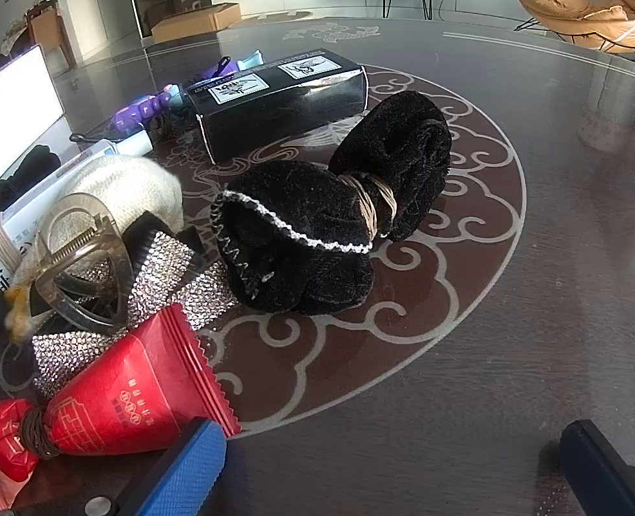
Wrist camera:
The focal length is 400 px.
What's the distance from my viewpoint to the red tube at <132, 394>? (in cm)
10.6
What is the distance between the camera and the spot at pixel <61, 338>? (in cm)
11.7
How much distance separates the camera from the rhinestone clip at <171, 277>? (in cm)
13.6
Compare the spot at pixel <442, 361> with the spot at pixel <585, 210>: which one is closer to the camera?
spot at pixel <442, 361>
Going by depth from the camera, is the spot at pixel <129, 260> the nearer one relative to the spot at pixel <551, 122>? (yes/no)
yes
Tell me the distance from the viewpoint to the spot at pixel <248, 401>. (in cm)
12.7
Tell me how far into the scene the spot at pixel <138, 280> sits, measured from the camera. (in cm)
13.0
